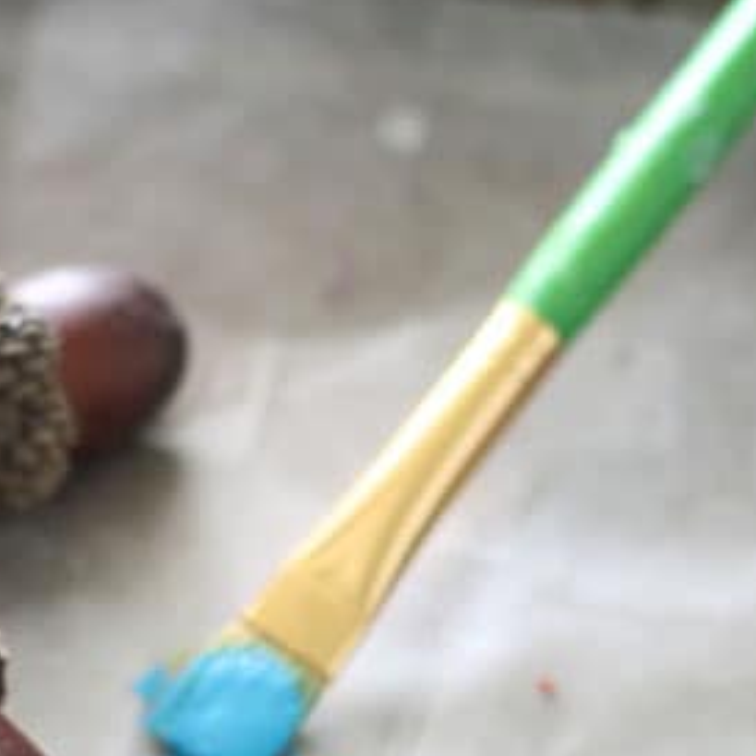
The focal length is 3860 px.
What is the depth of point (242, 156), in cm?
36.9
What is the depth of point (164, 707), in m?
0.314
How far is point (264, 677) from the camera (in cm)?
31.3
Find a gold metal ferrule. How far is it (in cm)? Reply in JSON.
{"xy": [400, 497], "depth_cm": 32.1}
